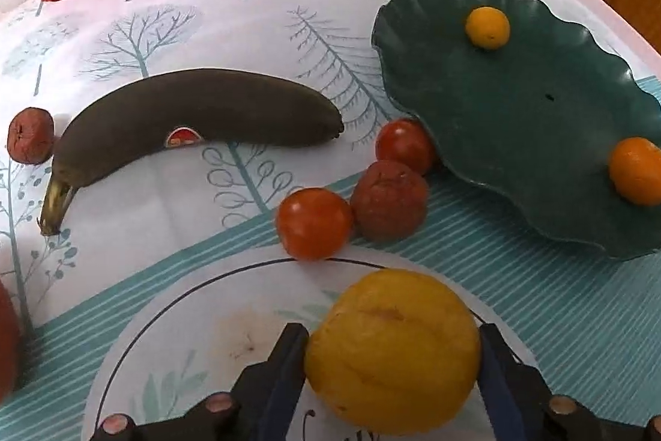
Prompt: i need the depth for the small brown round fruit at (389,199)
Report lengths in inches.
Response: 5.4 inches

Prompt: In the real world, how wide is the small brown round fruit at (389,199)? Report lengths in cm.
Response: 3.0 centimeters

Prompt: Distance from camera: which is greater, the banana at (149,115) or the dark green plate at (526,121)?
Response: the dark green plate

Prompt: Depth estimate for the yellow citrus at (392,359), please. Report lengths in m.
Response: 0.091 meters

